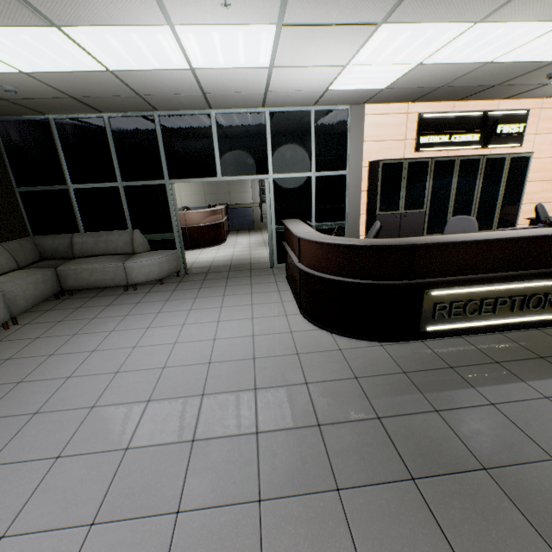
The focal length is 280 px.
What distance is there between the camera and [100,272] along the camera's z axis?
5.25 meters

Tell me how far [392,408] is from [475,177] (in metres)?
5.62

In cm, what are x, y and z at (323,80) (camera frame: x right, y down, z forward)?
(71, -291, 412)

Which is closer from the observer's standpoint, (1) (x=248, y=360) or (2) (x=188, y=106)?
(1) (x=248, y=360)

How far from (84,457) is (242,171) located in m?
5.20

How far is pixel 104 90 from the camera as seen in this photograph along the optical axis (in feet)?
13.2

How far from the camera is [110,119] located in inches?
208

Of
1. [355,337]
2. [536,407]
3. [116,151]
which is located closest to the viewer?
[536,407]

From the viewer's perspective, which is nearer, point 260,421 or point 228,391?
point 260,421

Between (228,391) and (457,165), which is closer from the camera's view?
(228,391)

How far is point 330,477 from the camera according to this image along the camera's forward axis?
184 cm

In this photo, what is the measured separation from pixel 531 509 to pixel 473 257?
88.3 inches

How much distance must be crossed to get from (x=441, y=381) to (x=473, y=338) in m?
1.05

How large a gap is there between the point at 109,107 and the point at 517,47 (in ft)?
19.9

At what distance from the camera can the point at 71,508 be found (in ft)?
5.70

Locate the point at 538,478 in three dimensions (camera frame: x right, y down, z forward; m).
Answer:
(1.68, 1.29, 1.76)

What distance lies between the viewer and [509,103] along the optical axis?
5.87m

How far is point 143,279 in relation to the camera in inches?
215

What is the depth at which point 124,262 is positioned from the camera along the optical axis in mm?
5293

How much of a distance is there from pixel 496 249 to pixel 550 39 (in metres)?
2.56

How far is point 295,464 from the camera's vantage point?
1934 mm

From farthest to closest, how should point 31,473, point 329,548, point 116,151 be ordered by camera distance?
point 116,151 → point 31,473 → point 329,548

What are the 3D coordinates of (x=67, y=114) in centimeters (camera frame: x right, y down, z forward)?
(-387, -301, 513)
